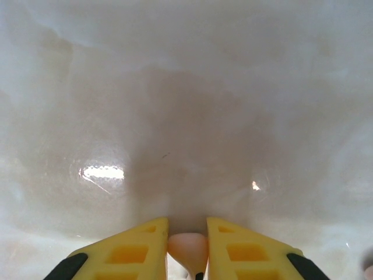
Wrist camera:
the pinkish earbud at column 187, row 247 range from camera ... 3.3 inches
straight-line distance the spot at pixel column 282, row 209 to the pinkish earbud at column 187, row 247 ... 1.5 inches
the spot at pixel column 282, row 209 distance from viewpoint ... 3.5 inches
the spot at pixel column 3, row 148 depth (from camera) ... 3.2 inches
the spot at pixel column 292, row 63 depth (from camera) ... 2.8 inches
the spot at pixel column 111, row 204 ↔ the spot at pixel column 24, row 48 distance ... 2.4 inches
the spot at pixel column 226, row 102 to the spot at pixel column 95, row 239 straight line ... 3.0 inches
